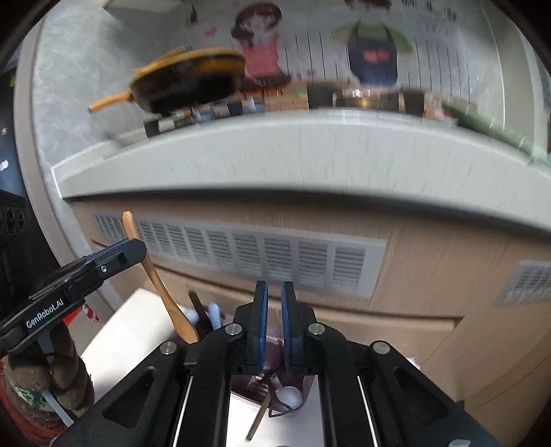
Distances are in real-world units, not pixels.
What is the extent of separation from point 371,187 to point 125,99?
0.645 meters

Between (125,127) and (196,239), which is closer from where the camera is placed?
(196,239)

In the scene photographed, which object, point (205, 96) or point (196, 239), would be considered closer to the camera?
point (196, 239)

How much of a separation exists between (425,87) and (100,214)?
37.95 inches

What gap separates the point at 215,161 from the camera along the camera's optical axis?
0.534 ft

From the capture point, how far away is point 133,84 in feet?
0.988

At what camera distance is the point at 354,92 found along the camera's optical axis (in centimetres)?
52.7

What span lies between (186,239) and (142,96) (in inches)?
14.81

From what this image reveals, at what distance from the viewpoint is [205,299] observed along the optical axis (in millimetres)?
347

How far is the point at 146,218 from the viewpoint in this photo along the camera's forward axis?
0.281m

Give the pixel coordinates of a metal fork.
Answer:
[259, 413]

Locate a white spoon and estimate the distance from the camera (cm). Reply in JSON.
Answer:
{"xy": [290, 395], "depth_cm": 16.9}

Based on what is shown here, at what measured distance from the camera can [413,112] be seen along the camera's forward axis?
252 mm

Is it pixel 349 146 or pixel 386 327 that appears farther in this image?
pixel 386 327

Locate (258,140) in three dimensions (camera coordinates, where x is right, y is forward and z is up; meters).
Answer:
(-0.011, 0.141, 0.067)

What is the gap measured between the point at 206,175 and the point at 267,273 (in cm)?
13.3

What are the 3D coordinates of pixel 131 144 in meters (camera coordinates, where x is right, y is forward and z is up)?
(-0.524, 0.603, 0.329)

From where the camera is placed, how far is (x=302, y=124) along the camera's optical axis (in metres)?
0.125

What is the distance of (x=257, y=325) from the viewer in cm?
9.0
